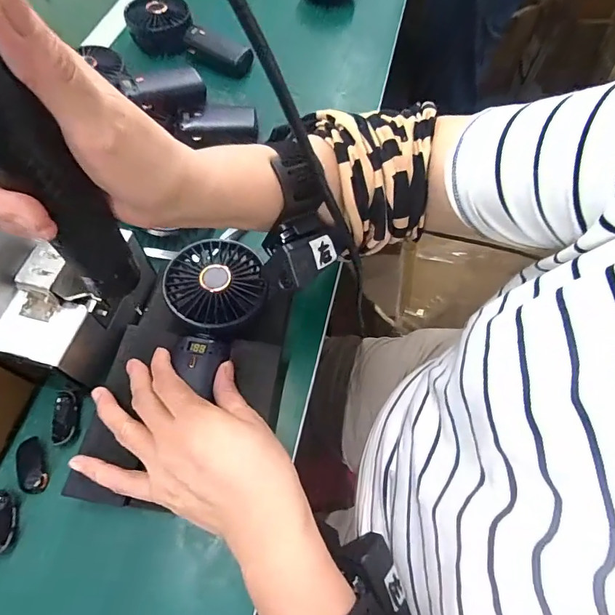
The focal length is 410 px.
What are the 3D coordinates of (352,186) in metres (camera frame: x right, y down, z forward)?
(0.032, -0.086, 0.295)

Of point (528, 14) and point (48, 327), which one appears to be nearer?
point (48, 327)

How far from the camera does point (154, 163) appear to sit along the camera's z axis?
0.630 feet

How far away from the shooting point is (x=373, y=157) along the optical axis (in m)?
0.289

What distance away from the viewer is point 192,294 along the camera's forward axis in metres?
0.345

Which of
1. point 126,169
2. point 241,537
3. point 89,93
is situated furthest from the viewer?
point 241,537

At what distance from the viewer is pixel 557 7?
1.290 metres

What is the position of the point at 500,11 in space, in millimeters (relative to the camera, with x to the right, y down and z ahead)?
(579, -886, 1241)

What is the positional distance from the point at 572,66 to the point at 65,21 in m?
1.575

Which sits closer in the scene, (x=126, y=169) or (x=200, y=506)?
(x=126, y=169)

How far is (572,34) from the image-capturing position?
135.6 centimetres

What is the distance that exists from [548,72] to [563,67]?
0.159 ft

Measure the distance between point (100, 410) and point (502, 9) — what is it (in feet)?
5.006

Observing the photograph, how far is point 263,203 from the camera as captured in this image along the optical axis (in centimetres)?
25.9

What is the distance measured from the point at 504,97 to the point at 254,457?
1709mm

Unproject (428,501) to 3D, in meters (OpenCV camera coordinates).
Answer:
(0.084, 0.135, 0.288)

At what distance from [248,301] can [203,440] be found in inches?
4.82

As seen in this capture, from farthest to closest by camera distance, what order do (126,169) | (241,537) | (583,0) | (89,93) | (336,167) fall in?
(583,0)
(336,167)
(241,537)
(126,169)
(89,93)

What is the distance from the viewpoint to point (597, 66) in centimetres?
144.3

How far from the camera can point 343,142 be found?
0.288 meters

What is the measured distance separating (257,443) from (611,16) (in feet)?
5.858

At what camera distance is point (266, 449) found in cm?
27.0

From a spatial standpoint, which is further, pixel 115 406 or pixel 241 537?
pixel 115 406
